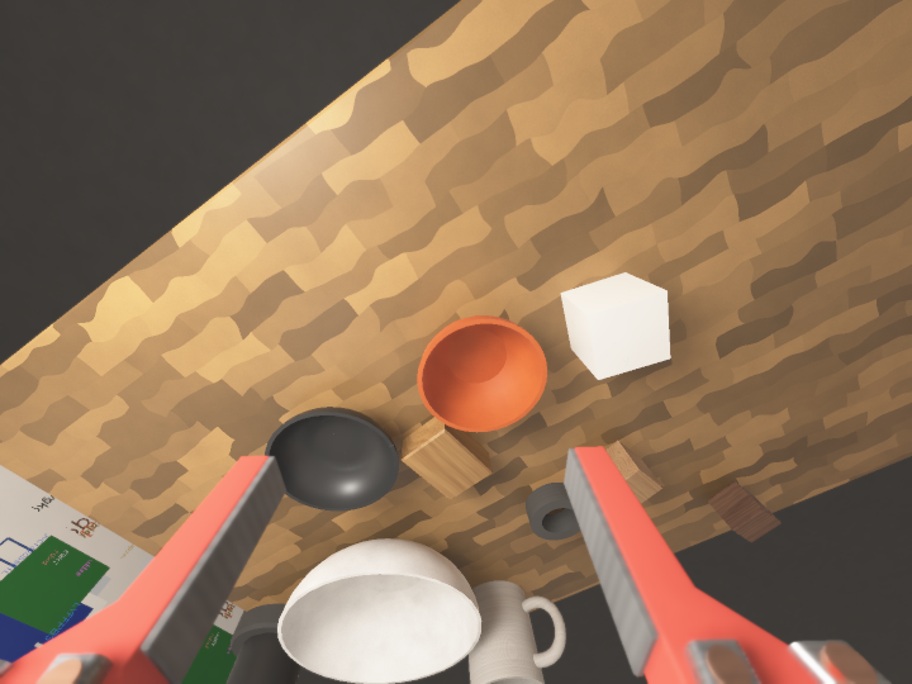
| L/R of the block at x=633, y=471 w.r.t. gripper | right |
| the block at x=617, y=324 left-right offset from the fingertips | 0.103 metres to the right |
| fingertips to the bowl at x=481, y=374 | 0.170 metres |
| fingertip-to-mug at x=511, y=636 displacement | 0.061 metres to the right, 0.324 metres down, 0.108 metres forward |
| sensor-to-block at x=633, y=471 distance | 0.264 metres |
| the bowl at x=335, y=459 offset from fingertips along pointing direction | 0.147 metres |
